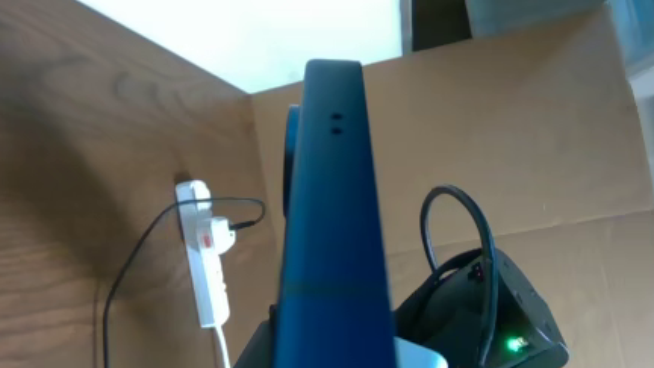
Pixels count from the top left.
* **closer to camera (the surface at 73,365 vs the surface at 188,217):** surface at 73,365
* **distant one of the surface at 385,88, the surface at 141,81:** surface at 385,88
* **the surface at 644,259 distance from lens (m):** 0.937
* **farthest of the surface at 447,144 and the surface at 220,276:** surface at 447,144
* **the surface at 141,81 → the surface at 447,144 length (m):** 0.608
* **measured distance the surface at 188,217 to the surface at 385,88 (m):** 0.532
